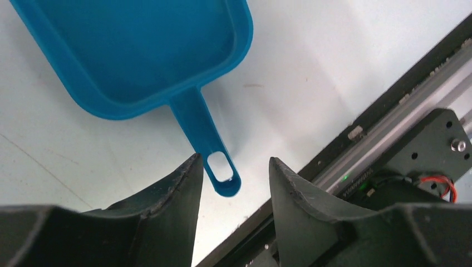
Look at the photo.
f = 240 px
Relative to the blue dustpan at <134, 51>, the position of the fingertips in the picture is lower.
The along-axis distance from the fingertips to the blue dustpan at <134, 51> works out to 5.9 cm.
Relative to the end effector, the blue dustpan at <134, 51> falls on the left.
